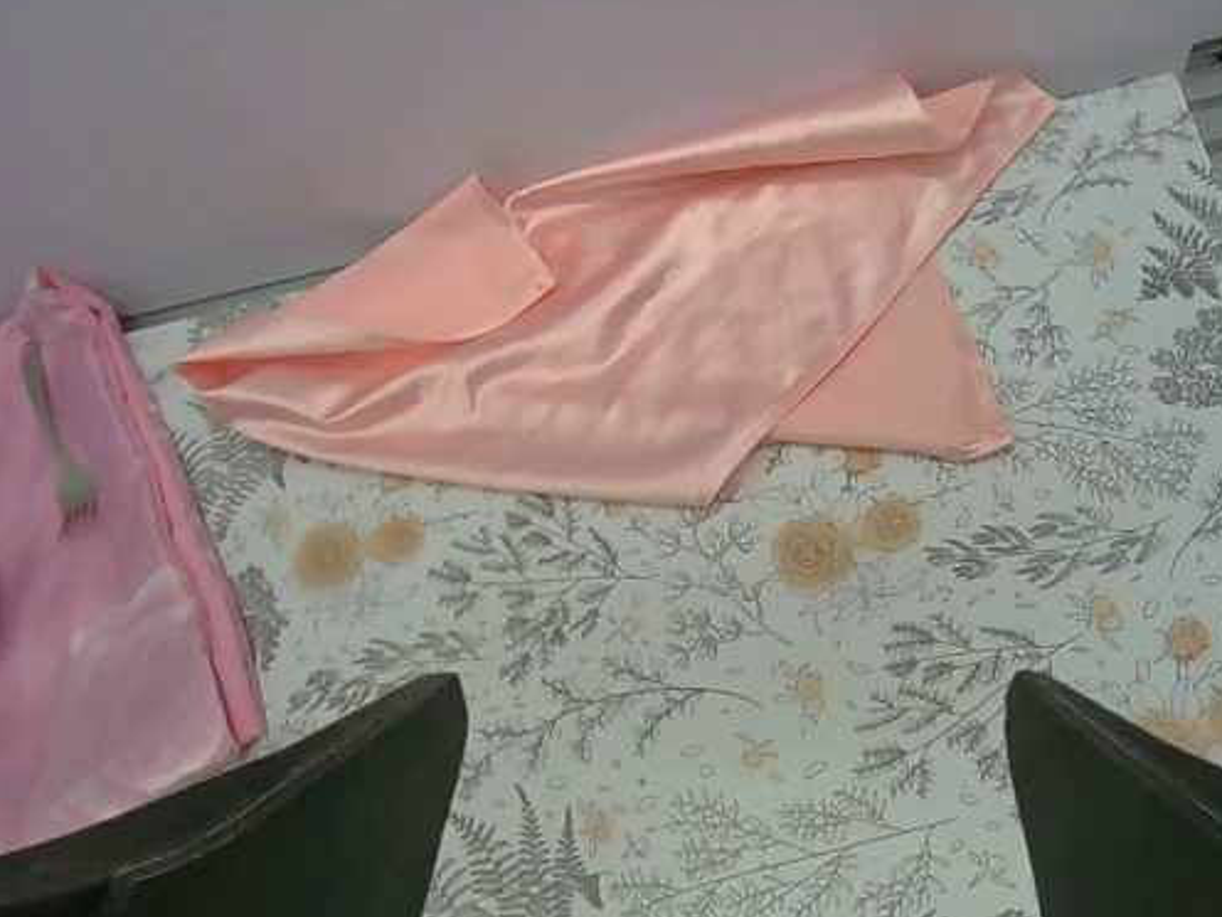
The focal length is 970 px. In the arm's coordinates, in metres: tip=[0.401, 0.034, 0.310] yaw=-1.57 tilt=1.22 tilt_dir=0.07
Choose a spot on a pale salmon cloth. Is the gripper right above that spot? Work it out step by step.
Pale salmon cloth: at (599, 334)
Going straight down, the gripper lands at: (861, 844)
Gap right in the picture ≈ -0.134 m
Gap up in the picture ≈ 0.272 m
Picture right, in the arm's axes = (cos(yaw), sin(yaw)) = (cos(-1.57), sin(-1.57)) = (0.001, -1.000)
Picture up, in the arm's axes = (-sin(yaw), cos(yaw)) = (1.000, 0.001)
Move = gap right · picture right + gap up · picture up = -0.134 · (0.001, -1.000) + 0.272 · (1.000, 0.001) = (0.272, 0.134) m
New position = tip + move = (0.401, 0.034) + (0.272, 0.134) = (0.673, 0.168) m
Distance to move = √(0.272² + 0.134²) = 0.303 m
Lined up (within 0.02 m)? 0.303 ≥ 0.02, so no
